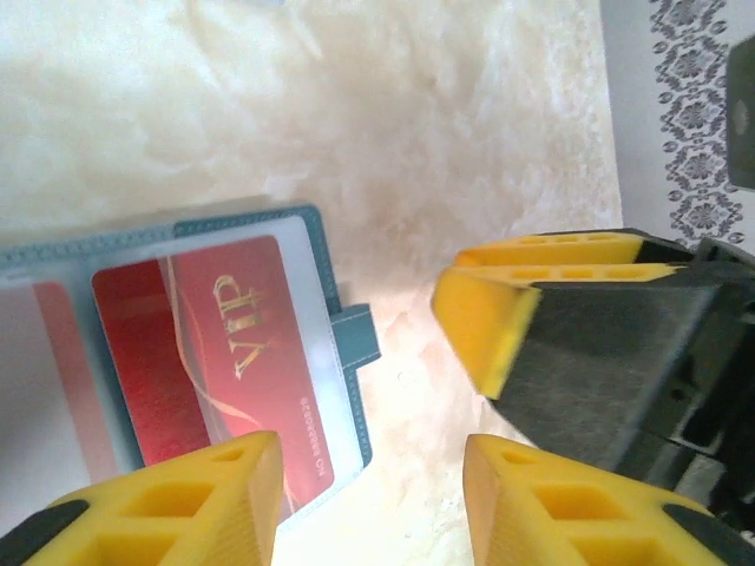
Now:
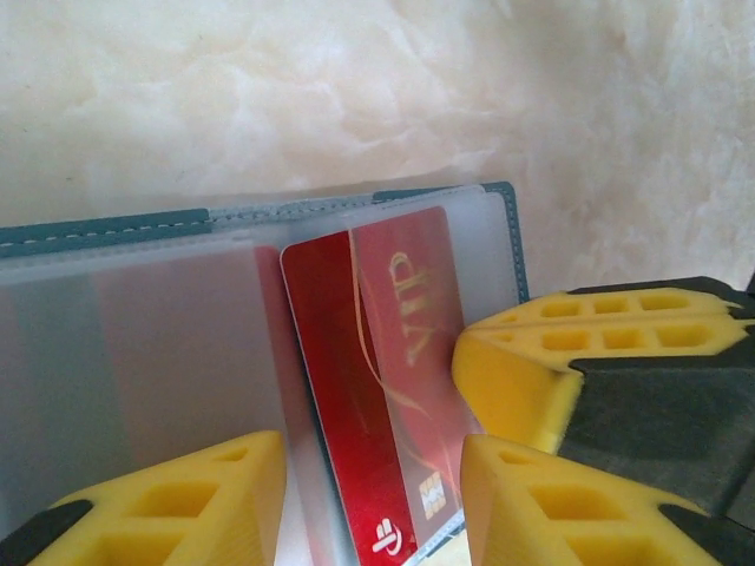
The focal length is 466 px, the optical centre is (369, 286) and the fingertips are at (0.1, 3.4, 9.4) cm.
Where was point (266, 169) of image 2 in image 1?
[62, 190]
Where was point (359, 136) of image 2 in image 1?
[164, 161]
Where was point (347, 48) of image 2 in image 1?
[149, 81]
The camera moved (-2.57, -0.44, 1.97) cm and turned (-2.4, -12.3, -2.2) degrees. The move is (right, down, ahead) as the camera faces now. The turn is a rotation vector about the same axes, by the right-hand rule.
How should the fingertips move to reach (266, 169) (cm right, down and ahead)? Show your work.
Same point in image 1: (62, 190)
Lens distortion: small
Corrected for the turn = (62, 190) rotated by (2.4, 12.3, 2.2) degrees = (191, 172)
Disparity in x = 191 − 266 = -75 px
Pixels from centre = 191 − 369 = -178 px
Depth = (focal length × move right − pixels from centre × move ahead) / disparity = (466 × (-2.57) − (-178) × 1.97) / (-75) = (-1197.62 − (-350.66)) / (-75) = -846.96 / (-75) = 11.3 cm
Right of the camera = (x − centre x) × depth / focal length = (266 − 369) × 11.3 / 466 = -2.5 cm
Down from the camera = (y − centre y) × depth / focal length = (169 − 286) × 11.3 / 466 = -2.8 cm
Offset = (right, down, depth) − fingertips = (-2.5, -2.8, 11.3) − (0.1, 3.4, 9.4) = (-2.6, -6.2, 1.9) cm
Would closing now pinch that exact spot? no
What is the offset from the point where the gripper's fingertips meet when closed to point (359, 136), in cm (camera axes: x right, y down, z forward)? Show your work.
Same point in image 1: (164, 161)
Lens distortion: small
Corrected for the turn = (164, 161) rotated by (2.4, 12.3, 2.2) degrees = (278, 143)
Disparity in x = 278 − 359 = -81 px
Pixels from centre = 278 − 369 = -91 px
Depth = (focal length × move right − pixels from centre × move ahead) / disparity = (466 × (-2.57) − (-91) × 1.97) / (-81) = (-1197.62 − (-179.27)) / (-81) = -1018.35 / (-81) = 12.6 cm
Right of the camera = (x − centre x) × depth / focal length = (359 − 369) × 12.6 / 466 = -0.3 cm
Down from the camera = (y − centre y) × depth / focal length = (136 − 286) × 12.6 / 466 = -4.1 cm
Offset = (right, down, depth) − fingertips = (-0.3, -4.1, 12.6) − (0.1, 3.4, 9.4) = (-0.4, -7.5, 3.2) cm
Would closing now pinch that exact spot? no
